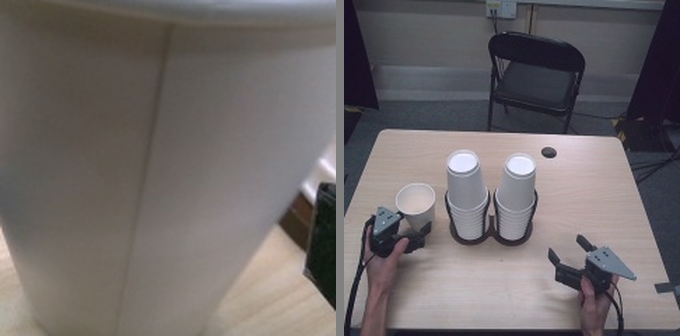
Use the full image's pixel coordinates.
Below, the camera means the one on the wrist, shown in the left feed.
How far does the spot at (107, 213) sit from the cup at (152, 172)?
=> 1.3cm.
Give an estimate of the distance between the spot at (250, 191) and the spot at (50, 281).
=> 5.0cm.
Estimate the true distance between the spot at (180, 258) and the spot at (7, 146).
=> 3.8cm.
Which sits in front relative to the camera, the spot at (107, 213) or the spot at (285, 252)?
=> The spot at (107, 213).
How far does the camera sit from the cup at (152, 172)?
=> 6.4cm.
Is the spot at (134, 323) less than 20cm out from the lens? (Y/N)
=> Y.
